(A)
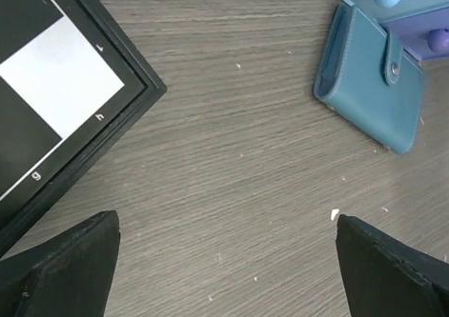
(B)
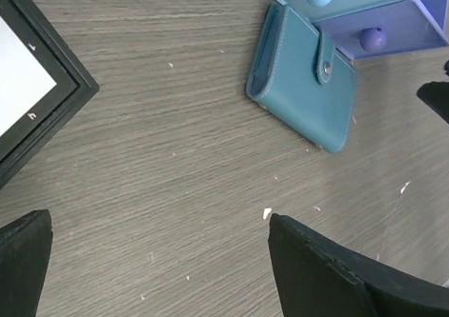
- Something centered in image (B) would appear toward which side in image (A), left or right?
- right
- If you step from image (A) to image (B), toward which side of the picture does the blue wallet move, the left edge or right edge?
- left edge
